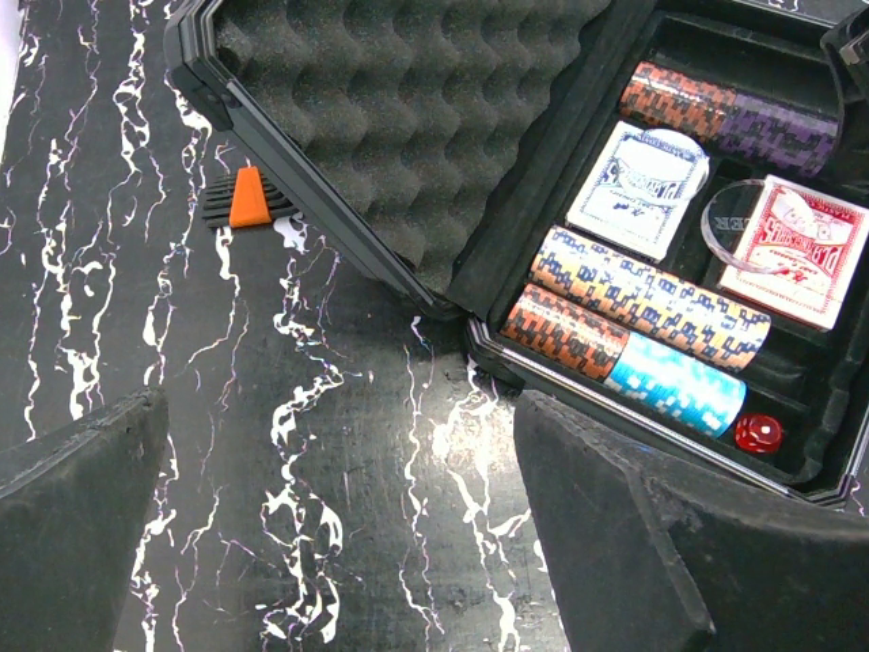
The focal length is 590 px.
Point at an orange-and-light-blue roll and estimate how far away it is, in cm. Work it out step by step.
Position in the image: (625, 359)
Opposite edges: (663, 414), (690, 357)
Size in the image = sqrt((690 - 663)^2 + (414 - 357)^2) = 63 px
Real size: about 3.6 cm
Distance = focal length * real size / size in the image = 590 * 3.6 / 63 = 33.7 cm
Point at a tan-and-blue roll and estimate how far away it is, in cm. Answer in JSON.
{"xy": [652, 300], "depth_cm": 34.9}
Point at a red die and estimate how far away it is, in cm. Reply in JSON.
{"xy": [759, 435], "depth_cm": 33.3}
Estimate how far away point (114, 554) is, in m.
0.117
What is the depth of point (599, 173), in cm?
39.9
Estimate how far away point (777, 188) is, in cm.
37.5
